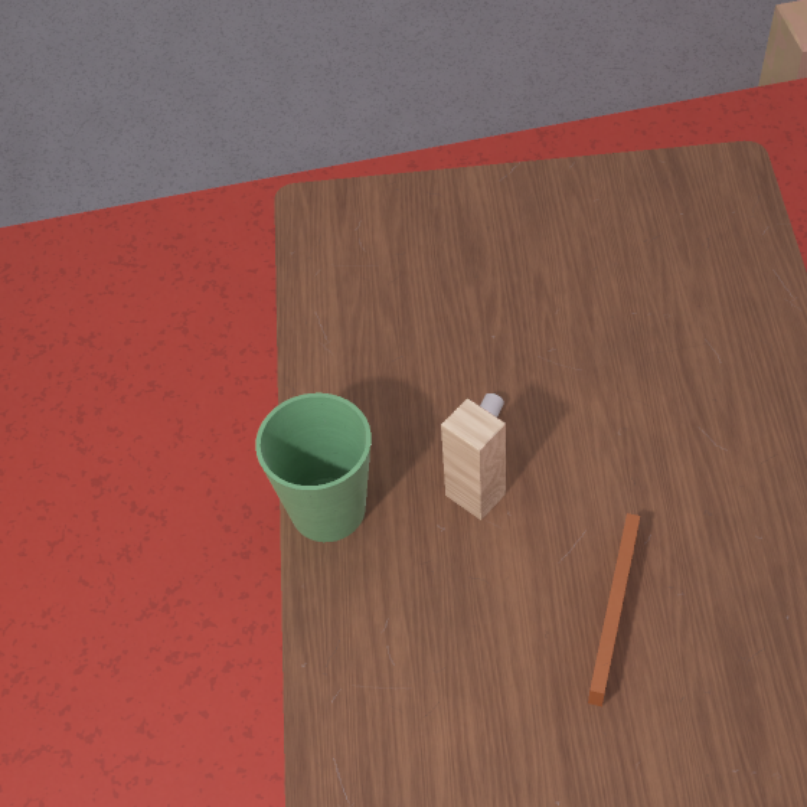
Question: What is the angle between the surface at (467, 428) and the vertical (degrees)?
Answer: 90°.

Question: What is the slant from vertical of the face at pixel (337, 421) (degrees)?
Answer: 8°.

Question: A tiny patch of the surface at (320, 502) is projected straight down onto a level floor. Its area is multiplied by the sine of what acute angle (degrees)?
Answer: 7°.

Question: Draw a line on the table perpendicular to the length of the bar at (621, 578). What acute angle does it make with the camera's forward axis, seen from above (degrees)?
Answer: 74°.

